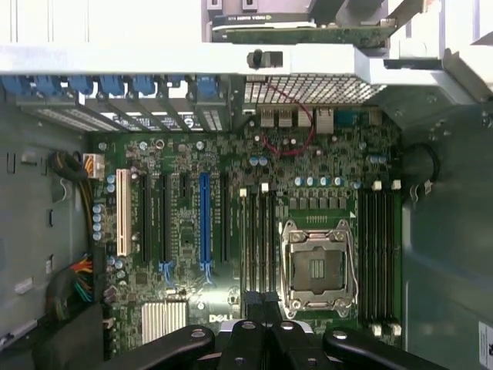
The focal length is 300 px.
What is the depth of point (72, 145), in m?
0.291
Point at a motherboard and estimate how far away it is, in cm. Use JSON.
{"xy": [209, 217], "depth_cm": 31.7}
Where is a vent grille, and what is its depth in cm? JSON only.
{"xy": [309, 89], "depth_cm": 24.5}
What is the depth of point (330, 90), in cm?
24.9
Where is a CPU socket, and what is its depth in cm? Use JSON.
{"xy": [319, 275], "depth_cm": 32.1}
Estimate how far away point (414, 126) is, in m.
0.263
